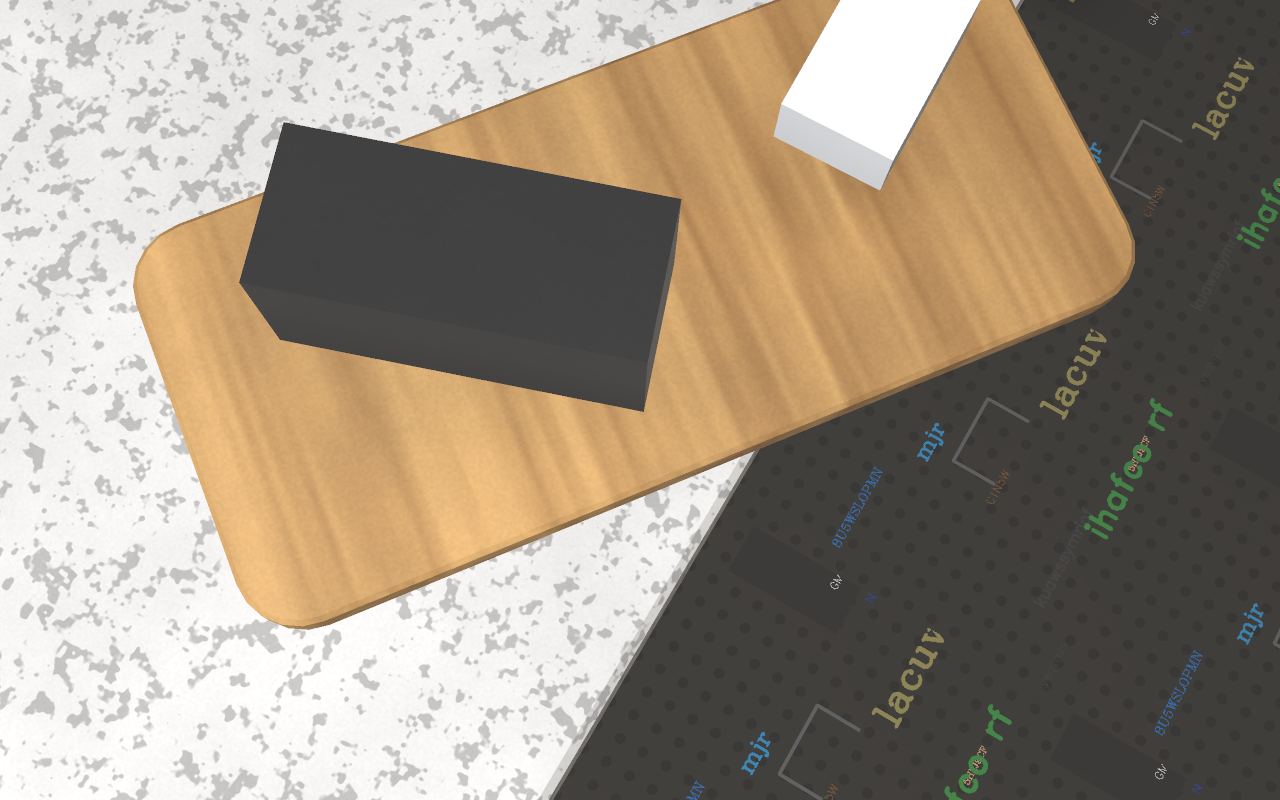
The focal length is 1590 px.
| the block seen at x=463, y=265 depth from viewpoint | 27.2 centimetres. |
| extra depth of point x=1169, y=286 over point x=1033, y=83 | 89.9 centimetres. |
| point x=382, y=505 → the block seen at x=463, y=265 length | 5.2 centimetres. |
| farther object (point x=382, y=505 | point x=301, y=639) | Point x=301, y=639. |
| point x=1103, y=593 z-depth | 115.9 centimetres. |
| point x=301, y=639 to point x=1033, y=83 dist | 20.3 centimetres. |
